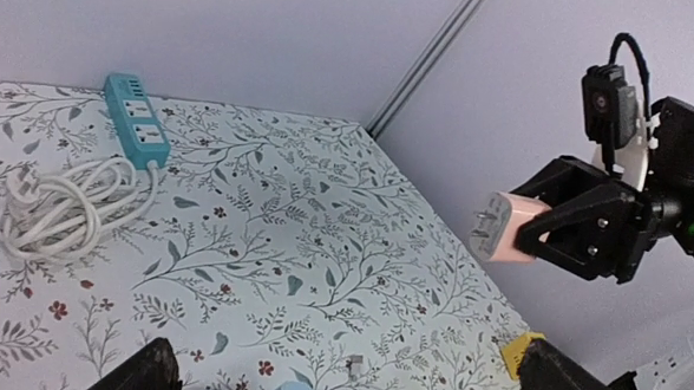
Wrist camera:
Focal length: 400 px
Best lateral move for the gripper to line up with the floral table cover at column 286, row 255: left.
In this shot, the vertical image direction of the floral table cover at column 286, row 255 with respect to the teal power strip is down.
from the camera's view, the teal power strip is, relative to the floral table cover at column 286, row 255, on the left.
